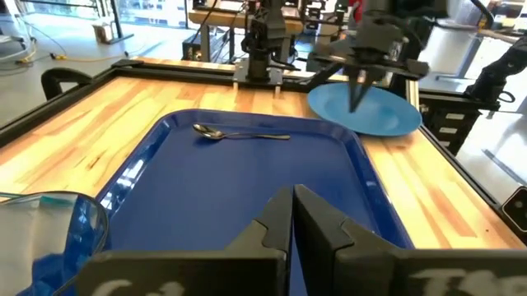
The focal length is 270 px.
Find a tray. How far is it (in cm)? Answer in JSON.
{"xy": [193, 184], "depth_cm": 36.4}
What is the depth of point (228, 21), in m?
1.79
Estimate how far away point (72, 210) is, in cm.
18.4
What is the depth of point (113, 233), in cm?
28.6
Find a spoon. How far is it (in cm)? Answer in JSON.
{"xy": [206, 131], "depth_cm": 46.5}
